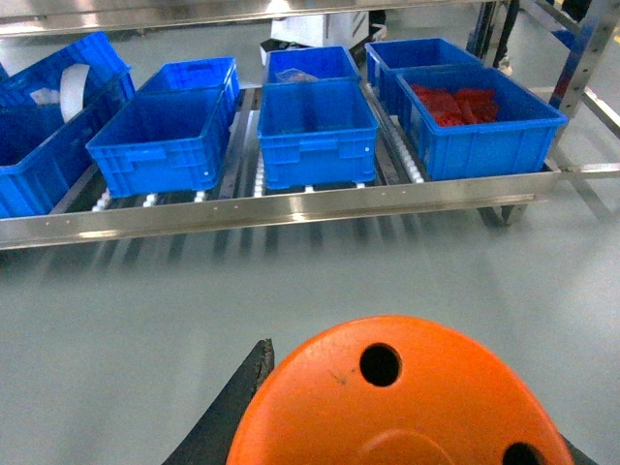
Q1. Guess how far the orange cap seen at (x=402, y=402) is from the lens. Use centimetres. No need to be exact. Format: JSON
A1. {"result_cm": 7}

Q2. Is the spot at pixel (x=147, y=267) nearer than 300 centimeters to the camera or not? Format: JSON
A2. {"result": true}

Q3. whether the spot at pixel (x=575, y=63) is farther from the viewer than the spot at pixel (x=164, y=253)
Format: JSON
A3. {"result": false}

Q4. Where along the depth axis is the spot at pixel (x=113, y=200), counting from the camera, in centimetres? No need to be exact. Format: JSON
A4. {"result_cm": 121}

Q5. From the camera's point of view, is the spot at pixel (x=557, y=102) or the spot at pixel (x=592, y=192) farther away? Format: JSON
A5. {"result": "spot at pixel (x=592, y=192)"}

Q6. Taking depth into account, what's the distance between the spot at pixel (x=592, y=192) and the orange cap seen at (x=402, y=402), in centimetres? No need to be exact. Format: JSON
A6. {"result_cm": 185}

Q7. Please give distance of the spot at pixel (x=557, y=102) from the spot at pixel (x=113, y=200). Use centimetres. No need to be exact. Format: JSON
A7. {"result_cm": 137}

